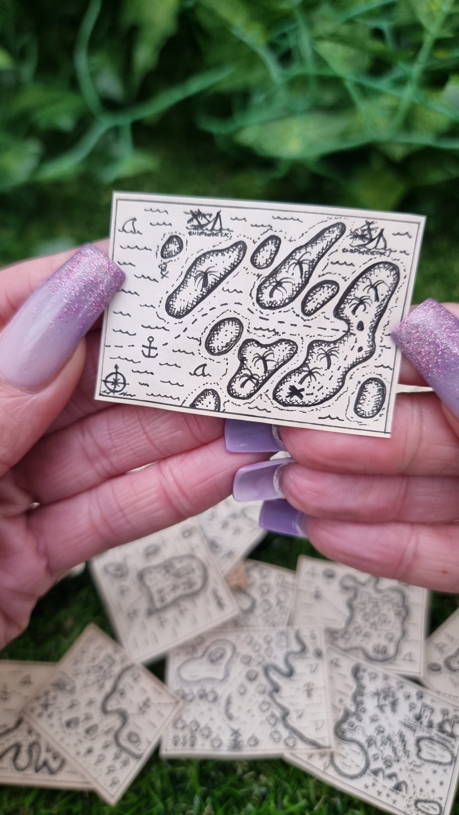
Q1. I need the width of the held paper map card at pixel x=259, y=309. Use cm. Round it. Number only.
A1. 6

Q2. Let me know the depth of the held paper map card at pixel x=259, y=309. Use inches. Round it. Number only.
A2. 7

